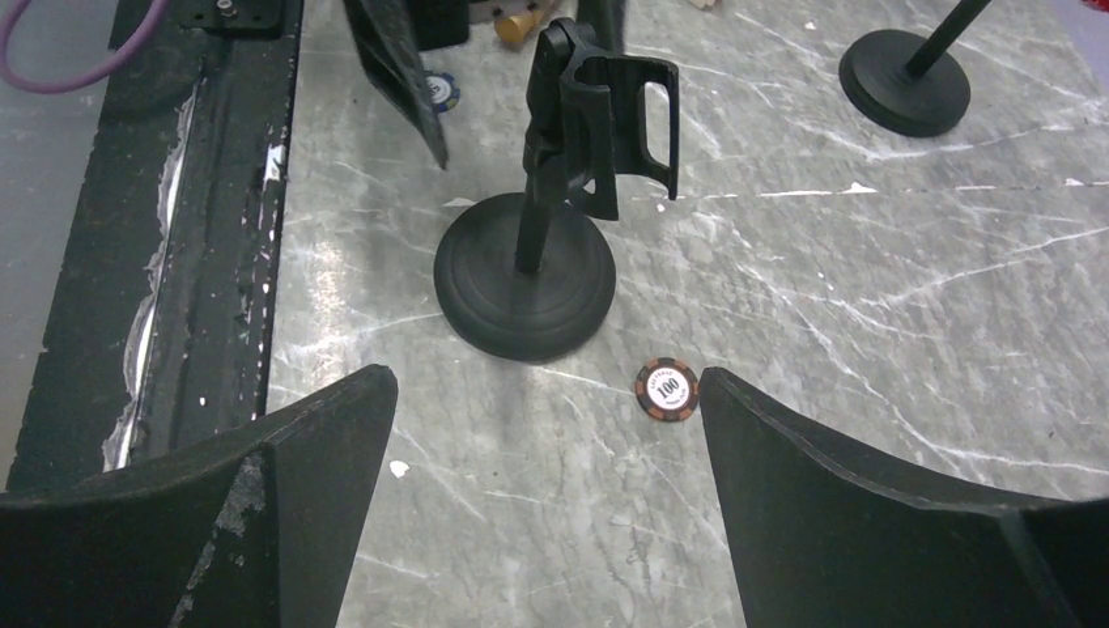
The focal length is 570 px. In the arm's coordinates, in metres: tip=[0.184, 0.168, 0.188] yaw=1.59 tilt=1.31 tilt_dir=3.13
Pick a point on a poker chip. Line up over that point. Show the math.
Poker chip: pixel (667, 391)
Spot straight below the gripper: (516, 484)
Gap right in the picture ~ 0.089 m
Gap up in the picture ~ 0.056 m
Picture right, in the arm's axes = (cos(yaw), sin(yaw)) = (cos(1.59), sin(1.59)) = (-0.019, 1.000)
Picture up, in the arm's axes = (-sin(yaw), cos(yaw)) = (-1.000, -0.019)
Move = gap right * picture right + gap up * picture up = 0.089 * (-0.019, 1.000) + 0.056 * (-1.000, -0.019) = (-0.058, 0.088) m
New position = tip + move = (0.184, 0.168) + (-0.058, 0.088) = (0.126, 0.256) m
Distance to move = sqrt((-0.058)**2 + 0.088**2) = 0.105 m
Lined up to begin with (within 0.02 m)? 0.105 >= 0.02, so no
